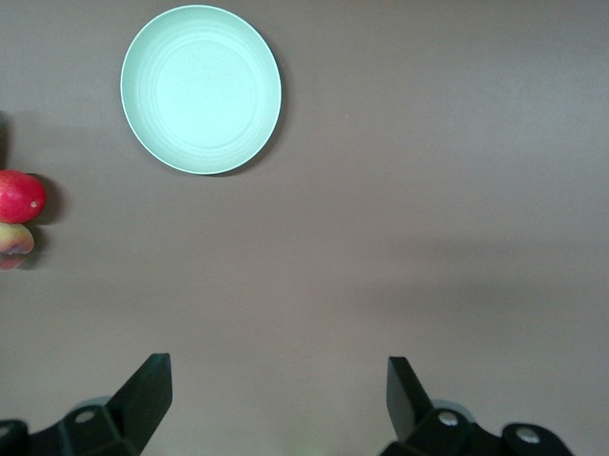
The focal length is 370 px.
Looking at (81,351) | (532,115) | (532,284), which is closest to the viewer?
(532,115)

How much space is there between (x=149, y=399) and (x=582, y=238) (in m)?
0.644

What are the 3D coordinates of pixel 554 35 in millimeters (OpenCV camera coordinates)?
(345, -271, 510)

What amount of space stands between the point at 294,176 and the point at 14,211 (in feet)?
1.323

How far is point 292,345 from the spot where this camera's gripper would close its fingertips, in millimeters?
464

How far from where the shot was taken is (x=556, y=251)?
0.564m

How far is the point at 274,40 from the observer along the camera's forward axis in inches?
20.49

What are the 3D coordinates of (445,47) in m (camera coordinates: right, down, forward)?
(0.196, -0.258, 0.516)

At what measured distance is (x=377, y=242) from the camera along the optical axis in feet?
1.875

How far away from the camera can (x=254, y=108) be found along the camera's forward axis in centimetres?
53.7

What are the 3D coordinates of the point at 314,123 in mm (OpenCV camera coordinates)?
(11, -157, 541)

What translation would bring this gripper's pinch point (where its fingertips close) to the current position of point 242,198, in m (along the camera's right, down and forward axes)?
(-0.088, -0.108, 0.401)

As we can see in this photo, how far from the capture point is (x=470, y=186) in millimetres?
552

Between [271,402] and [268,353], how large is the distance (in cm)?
9.2

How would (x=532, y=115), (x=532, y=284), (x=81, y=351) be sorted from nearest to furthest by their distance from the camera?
(x=532, y=115) < (x=532, y=284) < (x=81, y=351)

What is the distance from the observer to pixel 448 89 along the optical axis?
0.527 m

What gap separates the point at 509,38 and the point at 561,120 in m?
0.140

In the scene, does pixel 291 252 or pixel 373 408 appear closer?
pixel 291 252

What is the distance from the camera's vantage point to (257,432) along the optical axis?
2.107 ft

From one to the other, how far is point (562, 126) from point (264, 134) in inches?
17.12

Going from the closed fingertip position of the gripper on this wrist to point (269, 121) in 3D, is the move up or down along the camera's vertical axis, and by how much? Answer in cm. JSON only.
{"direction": "up", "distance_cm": 21.6}

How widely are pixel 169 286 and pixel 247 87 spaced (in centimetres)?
33.4

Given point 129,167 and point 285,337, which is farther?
point 285,337

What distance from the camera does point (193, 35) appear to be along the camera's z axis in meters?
0.517

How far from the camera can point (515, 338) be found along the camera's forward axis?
0.591m

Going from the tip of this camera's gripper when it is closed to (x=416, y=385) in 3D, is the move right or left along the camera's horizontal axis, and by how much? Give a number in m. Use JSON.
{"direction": "right", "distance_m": 0.048}

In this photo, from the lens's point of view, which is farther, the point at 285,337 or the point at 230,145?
the point at 285,337
